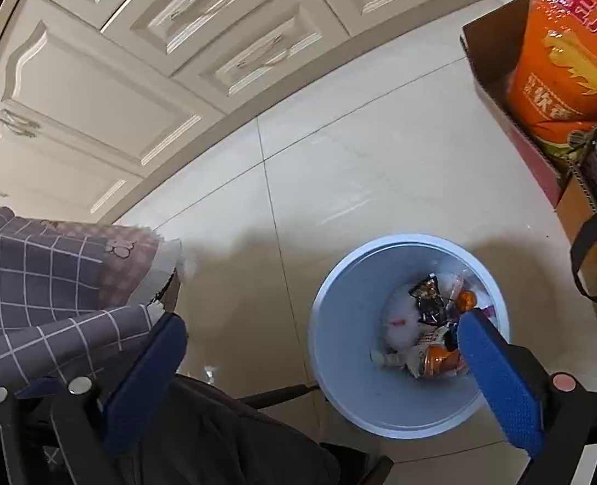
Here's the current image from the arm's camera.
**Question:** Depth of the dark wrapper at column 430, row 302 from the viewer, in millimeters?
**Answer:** ~542 mm

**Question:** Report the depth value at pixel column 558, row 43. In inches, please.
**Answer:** ~12.0 in

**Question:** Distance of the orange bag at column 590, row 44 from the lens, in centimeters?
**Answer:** ~26.0 cm

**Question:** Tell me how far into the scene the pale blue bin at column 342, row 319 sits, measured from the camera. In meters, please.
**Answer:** ~0.480 m

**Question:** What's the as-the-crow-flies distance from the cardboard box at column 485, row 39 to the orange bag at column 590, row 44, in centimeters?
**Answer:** ~24.1 cm

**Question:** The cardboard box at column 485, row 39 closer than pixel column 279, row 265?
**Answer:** Yep

